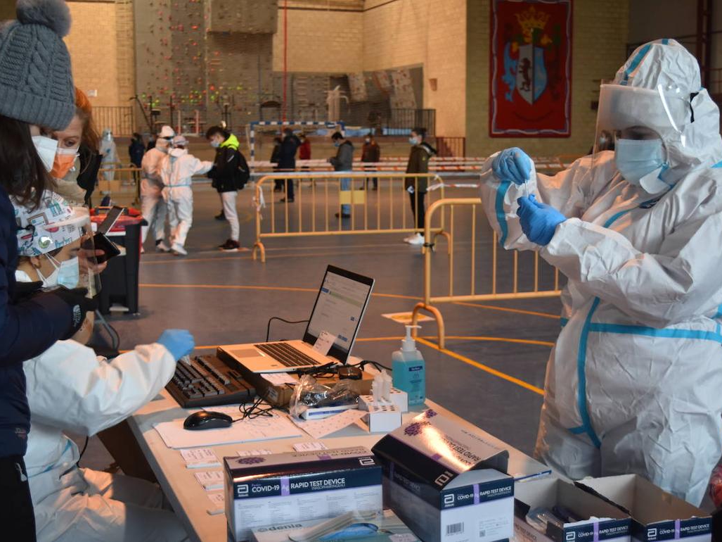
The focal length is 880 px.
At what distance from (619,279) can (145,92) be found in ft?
85.0

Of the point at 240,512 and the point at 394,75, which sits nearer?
the point at 240,512

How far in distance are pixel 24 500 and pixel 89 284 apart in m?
0.99

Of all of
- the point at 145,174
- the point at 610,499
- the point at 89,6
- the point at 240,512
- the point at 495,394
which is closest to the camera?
the point at 240,512

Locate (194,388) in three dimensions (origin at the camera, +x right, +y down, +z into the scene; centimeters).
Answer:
(-59, 42, 312)

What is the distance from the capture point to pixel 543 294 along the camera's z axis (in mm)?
7732

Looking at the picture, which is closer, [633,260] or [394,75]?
[633,260]

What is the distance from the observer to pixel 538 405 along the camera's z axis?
544 cm

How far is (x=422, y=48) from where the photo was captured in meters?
29.7

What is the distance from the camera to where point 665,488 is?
2.62m

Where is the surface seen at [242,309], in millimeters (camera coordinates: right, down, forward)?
(-1126, 363, 8308)

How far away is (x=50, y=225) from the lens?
2622 millimetres

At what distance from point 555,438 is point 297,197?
18.7 metres

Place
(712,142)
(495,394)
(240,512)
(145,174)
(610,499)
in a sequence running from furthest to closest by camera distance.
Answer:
(145,174) > (495,394) > (712,142) > (610,499) > (240,512)

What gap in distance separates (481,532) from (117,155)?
919 inches

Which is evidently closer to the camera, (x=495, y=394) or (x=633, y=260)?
(x=633, y=260)

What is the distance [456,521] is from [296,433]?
40.7 inches

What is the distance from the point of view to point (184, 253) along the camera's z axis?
1195 centimetres

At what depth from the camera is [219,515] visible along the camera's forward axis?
218 centimetres

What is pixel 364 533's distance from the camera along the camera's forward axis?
5.88ft

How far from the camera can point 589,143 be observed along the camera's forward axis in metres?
28.7

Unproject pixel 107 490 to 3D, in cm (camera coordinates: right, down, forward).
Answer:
(-86, 74, 296)

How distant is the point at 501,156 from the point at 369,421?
0.94 metres
